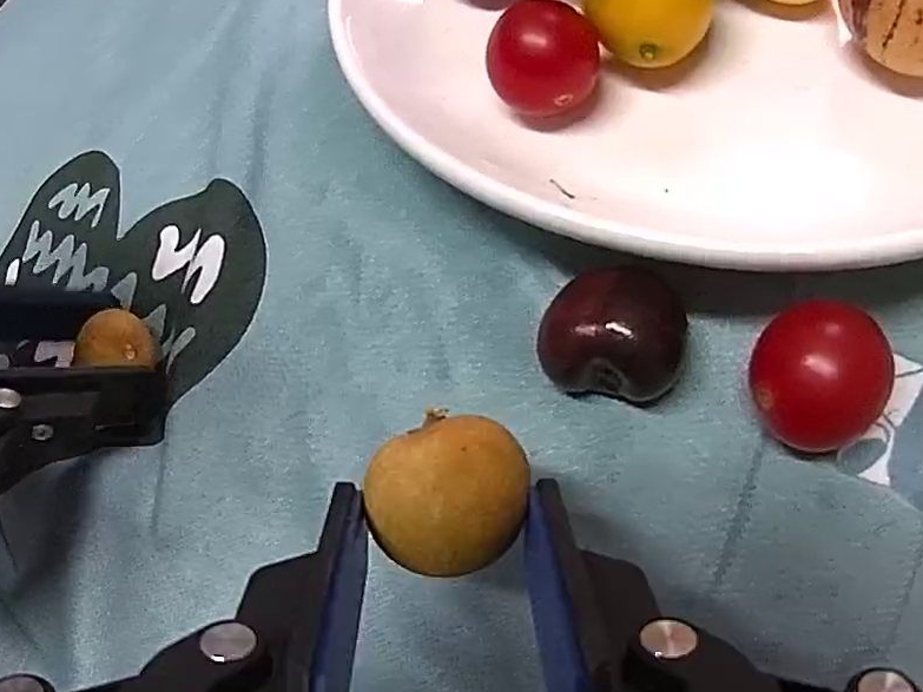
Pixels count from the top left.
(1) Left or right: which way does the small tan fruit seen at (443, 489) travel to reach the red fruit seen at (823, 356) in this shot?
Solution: Right
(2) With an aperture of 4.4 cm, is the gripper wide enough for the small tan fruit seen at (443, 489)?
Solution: Yes
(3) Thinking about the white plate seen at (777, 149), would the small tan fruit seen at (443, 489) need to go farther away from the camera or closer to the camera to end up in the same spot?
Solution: Farther
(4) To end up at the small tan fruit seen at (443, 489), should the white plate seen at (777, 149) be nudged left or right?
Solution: Left
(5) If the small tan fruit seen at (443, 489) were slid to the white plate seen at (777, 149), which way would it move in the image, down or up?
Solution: Up
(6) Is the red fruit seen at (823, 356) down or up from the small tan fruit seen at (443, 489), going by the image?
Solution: Up
